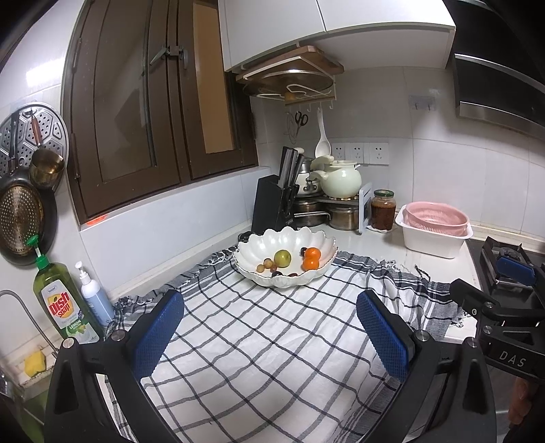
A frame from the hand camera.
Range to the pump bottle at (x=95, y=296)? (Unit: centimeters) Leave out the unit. 34.7
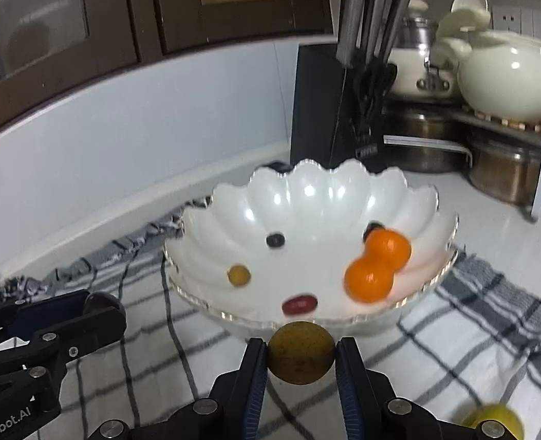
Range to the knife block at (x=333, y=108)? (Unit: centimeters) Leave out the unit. 39.7
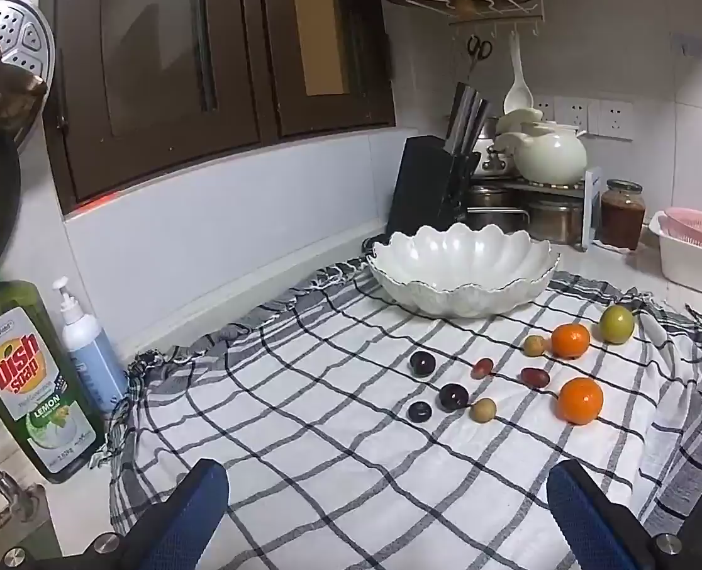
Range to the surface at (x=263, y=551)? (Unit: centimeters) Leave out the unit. 23.3
